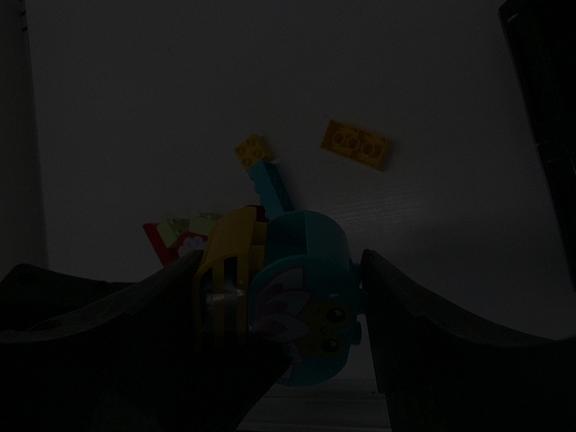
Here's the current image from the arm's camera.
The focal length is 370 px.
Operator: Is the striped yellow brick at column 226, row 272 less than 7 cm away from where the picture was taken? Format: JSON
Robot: {"value": false}
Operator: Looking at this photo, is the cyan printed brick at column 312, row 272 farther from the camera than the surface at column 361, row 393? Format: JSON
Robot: {"value": false}
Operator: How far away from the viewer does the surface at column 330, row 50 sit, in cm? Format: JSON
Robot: {"value_cm": 39.9}
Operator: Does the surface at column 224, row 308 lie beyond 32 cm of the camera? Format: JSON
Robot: {"value": false}
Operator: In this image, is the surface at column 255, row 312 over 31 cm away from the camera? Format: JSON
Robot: {"value": false}
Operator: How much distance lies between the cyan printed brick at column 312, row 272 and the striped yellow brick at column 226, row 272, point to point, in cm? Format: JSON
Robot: {"value_cm": 3.1}
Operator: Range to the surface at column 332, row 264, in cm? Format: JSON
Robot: {"value_cm": 11.9}
